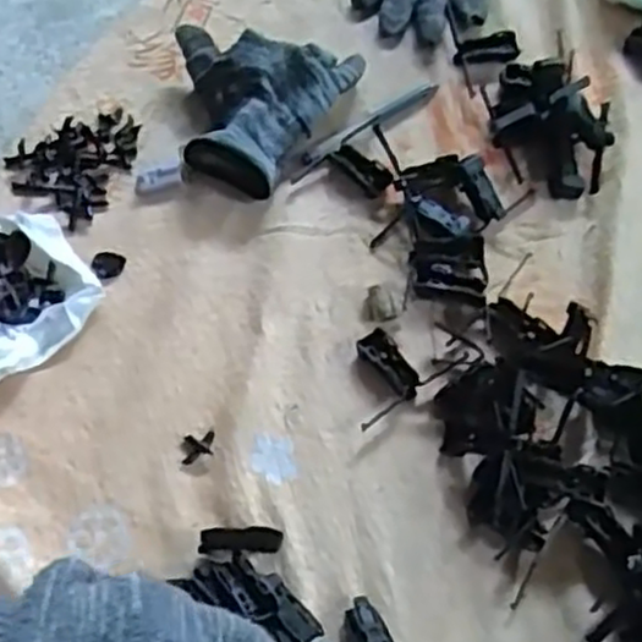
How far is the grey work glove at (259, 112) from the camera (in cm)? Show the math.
Edges: (186, 68), (365, 68)
Actual size: about 12.4 cm
Size in pixels = 365 - 186 = 179 px
Focal length: about 890 px
Distance = focal length * actual size / size in pixels = 890 * 12.4 / 179 = 61.7 cm
